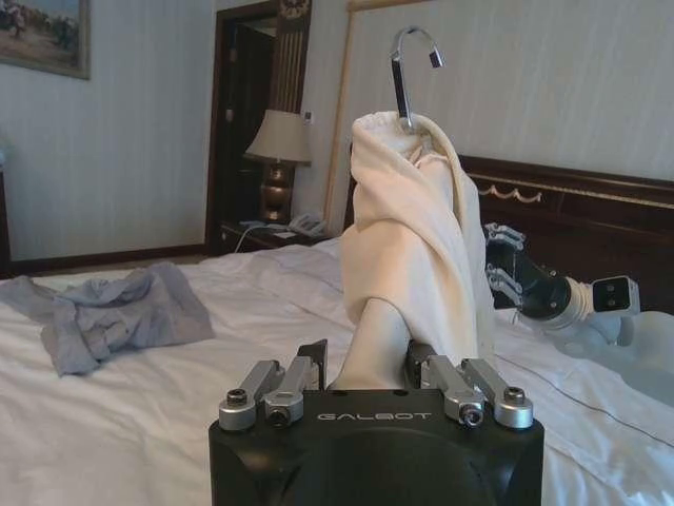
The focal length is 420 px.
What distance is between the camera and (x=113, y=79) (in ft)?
9.872

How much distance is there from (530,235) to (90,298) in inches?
68.62

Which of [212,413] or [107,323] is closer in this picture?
[212,413]

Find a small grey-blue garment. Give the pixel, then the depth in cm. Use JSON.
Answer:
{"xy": [106, 317], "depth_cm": 102.3}

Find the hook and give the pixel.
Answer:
[400,86]

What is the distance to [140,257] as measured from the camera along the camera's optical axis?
3.491 m

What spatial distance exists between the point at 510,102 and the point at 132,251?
118.66 inches

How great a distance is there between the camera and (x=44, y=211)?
9.583 feet

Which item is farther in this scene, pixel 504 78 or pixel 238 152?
pixel 238 152

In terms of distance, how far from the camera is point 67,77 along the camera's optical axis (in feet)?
9.214

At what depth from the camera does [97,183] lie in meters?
3.120

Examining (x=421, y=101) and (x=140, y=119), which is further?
(x=140, y=119)

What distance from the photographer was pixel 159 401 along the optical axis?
2.802 feet

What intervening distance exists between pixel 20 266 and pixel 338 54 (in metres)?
2.611

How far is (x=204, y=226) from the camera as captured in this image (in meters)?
3.865

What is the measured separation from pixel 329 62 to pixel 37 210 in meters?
2.259

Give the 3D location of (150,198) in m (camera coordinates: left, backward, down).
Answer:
(1.568, -3.438, -0.494)

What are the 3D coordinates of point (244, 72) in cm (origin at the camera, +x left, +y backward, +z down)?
(81.0, -356.3, -160.0)

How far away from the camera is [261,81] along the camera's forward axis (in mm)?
3605
